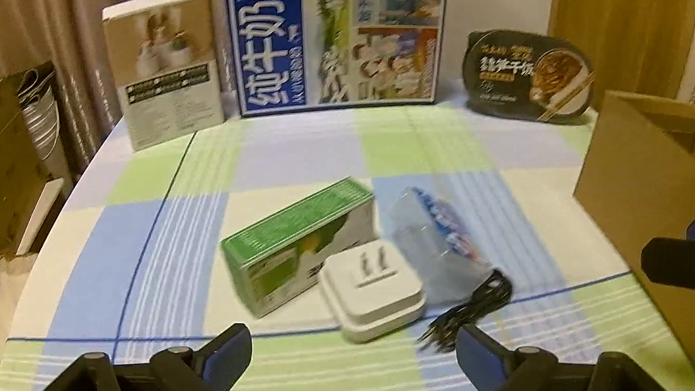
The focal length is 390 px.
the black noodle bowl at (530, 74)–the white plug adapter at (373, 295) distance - 42.4cm.
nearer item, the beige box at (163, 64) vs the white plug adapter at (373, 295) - The white plug adapter.
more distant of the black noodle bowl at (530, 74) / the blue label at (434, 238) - The black noodle bowl.
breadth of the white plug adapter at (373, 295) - 6.4cm.
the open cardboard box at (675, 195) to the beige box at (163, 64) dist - 54.2cm.
